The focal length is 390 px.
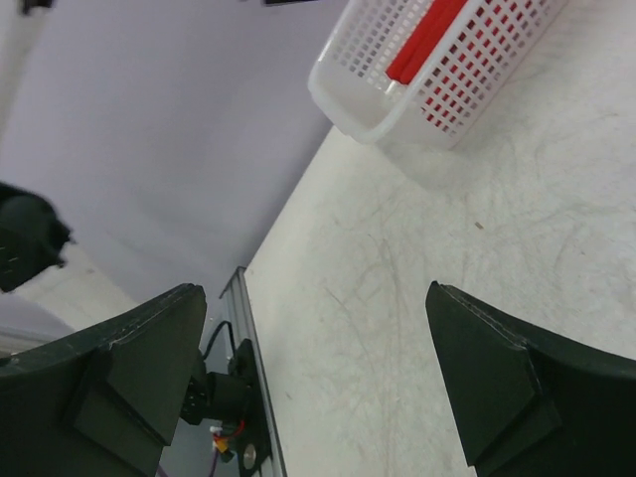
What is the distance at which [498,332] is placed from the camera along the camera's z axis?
0.306ft

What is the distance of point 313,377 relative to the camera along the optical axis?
0.466 metres

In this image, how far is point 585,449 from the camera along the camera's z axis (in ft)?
0.212

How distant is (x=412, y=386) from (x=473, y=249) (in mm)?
130

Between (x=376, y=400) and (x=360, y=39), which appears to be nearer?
(x=376, y=400)

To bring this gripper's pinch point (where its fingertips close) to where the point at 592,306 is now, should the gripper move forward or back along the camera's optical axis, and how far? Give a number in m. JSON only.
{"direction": "forward", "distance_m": 0.096}

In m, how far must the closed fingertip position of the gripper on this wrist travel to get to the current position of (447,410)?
0.222

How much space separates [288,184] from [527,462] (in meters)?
0.676

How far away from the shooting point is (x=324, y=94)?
1.554 feet

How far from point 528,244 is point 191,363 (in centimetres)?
26.3

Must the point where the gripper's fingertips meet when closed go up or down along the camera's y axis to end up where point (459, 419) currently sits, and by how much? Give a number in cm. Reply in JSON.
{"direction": "down", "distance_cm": 3.7}

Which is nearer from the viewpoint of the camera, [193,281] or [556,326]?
[556,326]

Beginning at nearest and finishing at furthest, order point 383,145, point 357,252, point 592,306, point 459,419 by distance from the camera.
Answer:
1. point 459,419
2. point 592,306
3. point 357,252
4. point 383,145

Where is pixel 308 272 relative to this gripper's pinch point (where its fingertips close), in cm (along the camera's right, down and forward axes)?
(-0.8, 3.2, 41.4)

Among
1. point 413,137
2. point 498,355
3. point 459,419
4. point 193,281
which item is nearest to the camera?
point 498,355

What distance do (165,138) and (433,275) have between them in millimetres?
486

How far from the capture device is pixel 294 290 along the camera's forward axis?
57.9 cm

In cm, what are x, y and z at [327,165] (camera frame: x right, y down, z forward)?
(1.8, -11.6, 63.2)

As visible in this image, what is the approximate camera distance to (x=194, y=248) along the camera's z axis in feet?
2.470

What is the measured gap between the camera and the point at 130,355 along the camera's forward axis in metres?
0.093

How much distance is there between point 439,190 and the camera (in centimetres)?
39.8

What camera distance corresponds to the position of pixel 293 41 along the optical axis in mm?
610

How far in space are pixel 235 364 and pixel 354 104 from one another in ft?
1.441

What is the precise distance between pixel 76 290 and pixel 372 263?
31.6 cm

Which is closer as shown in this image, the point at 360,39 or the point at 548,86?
the point at 548,86

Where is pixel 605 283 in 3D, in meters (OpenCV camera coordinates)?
(0.183, 0.029, 0.244)

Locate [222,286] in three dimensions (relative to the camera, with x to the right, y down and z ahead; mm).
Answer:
(-195, 103, 815)
